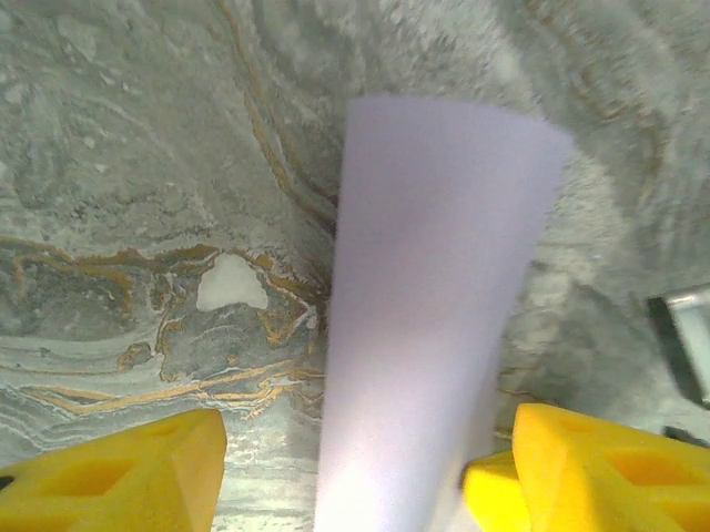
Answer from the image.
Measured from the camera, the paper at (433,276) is 15.9 centimeters away.
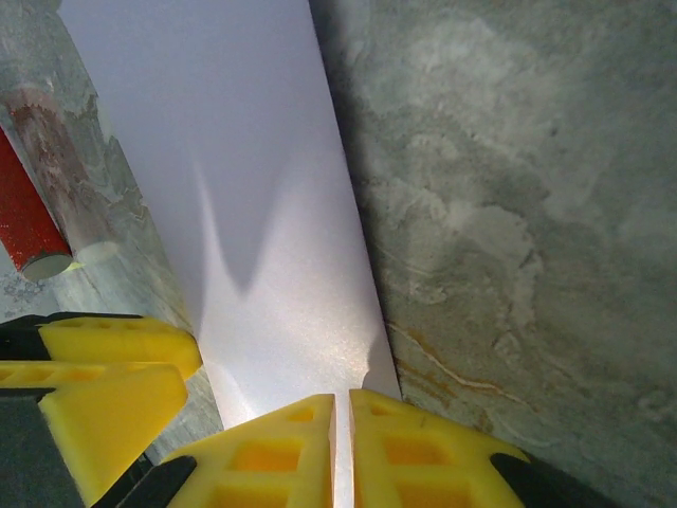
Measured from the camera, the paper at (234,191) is 10.1 centimeters away.
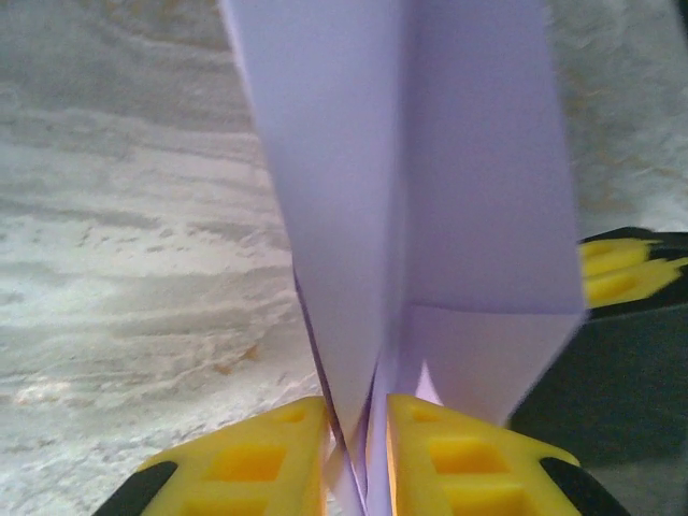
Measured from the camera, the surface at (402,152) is 10.6 centimeters away.
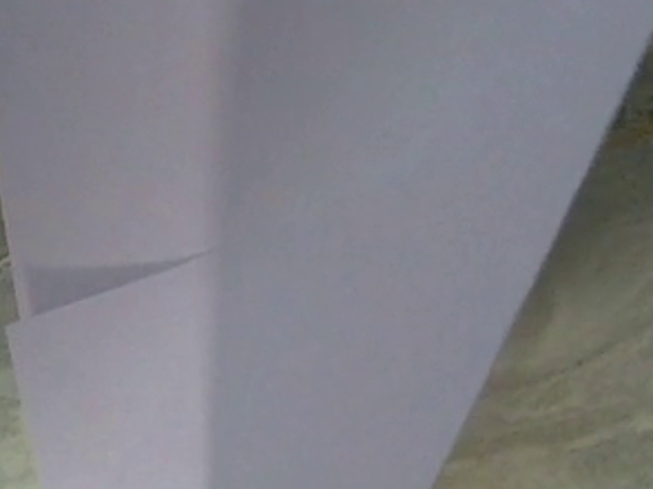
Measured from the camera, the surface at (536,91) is 10.6 centimeters away.
